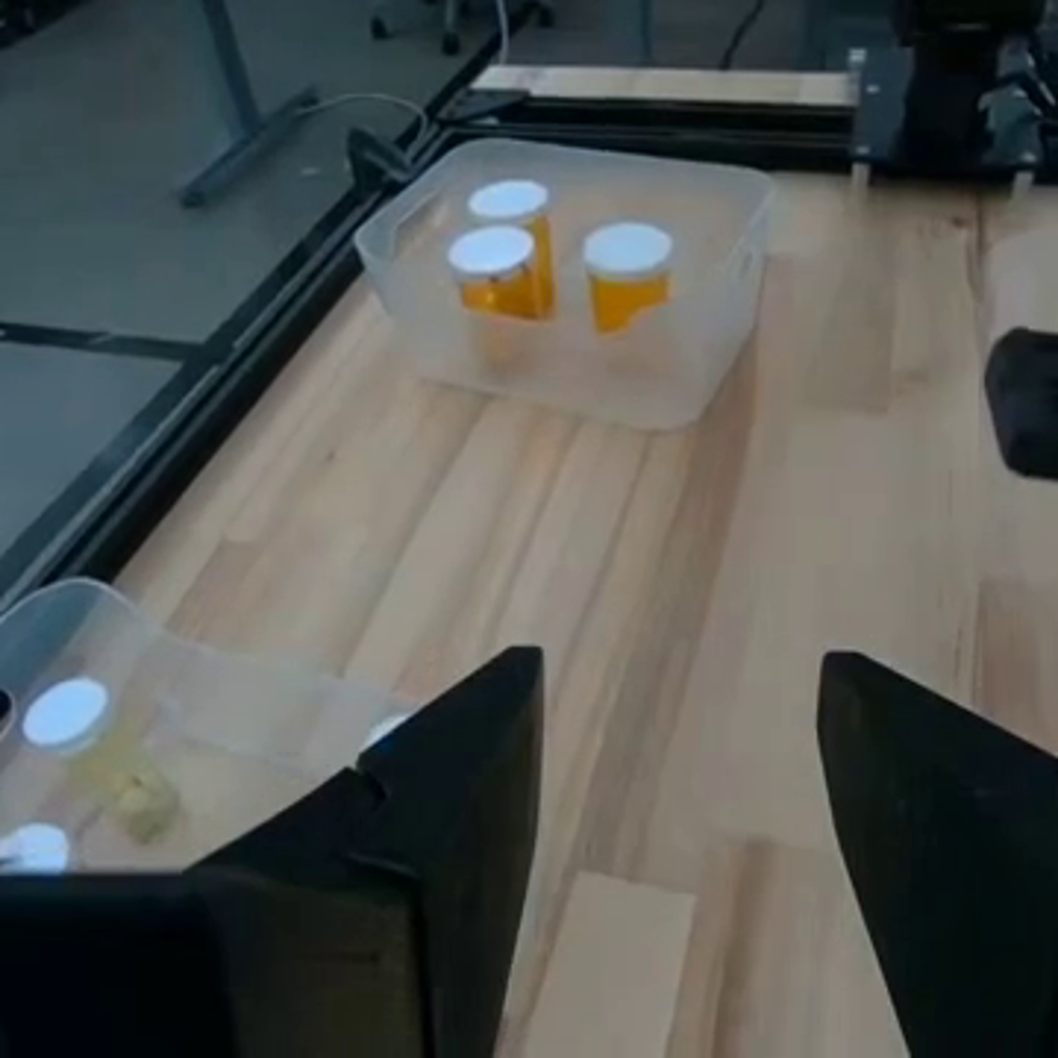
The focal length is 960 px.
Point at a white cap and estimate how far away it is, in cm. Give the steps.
Pixel: (627, 248)
Edges: (583, 251), (671, 251)
Apparent size = 671 - 583 = 88 px
Real size ≈ 4.4 cm
Depth = focal length × real size / apparent size = 960 × 4.4 / 88 = 48.0 cm
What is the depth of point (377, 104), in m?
3.04
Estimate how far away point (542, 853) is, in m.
0.34
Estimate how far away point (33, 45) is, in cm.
369.6
